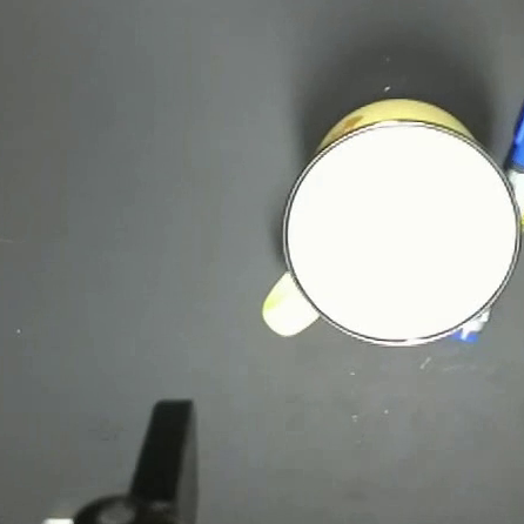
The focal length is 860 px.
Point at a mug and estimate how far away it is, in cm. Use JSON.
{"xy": [400, 217], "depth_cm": 35.3}
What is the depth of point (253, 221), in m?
0.45
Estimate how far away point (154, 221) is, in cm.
45.9
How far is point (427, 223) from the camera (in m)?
0.35
